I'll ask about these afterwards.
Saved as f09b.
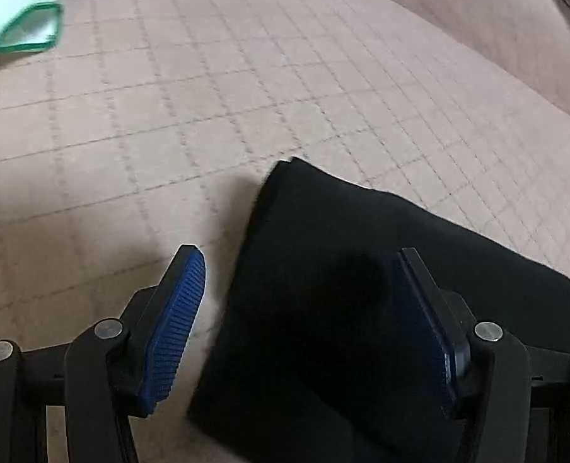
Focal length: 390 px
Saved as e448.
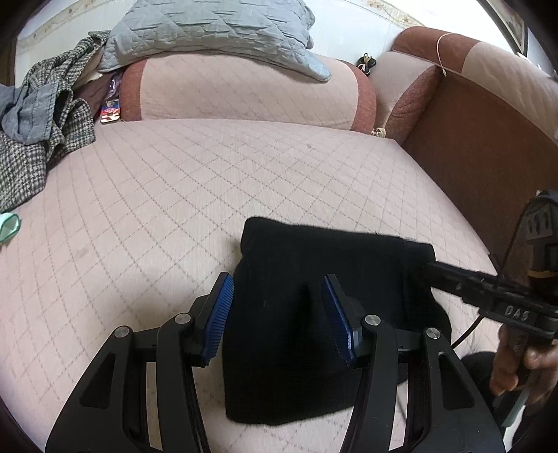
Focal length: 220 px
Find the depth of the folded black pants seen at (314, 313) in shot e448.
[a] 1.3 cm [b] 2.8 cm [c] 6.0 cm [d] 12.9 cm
d
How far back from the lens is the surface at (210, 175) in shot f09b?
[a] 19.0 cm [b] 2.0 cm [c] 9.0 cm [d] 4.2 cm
a
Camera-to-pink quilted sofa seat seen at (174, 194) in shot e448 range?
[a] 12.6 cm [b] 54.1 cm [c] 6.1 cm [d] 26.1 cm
d
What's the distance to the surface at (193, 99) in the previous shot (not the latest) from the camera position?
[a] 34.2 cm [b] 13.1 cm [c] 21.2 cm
c
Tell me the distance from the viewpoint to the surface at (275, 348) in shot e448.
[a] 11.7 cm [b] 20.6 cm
a
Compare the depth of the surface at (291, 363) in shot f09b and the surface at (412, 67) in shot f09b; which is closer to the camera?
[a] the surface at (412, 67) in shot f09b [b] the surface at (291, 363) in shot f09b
b
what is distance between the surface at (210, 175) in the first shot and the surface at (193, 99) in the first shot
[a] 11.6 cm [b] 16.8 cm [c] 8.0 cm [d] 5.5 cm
d
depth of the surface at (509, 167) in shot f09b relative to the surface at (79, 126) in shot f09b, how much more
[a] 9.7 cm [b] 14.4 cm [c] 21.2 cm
b
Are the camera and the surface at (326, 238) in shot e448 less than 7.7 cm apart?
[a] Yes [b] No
b
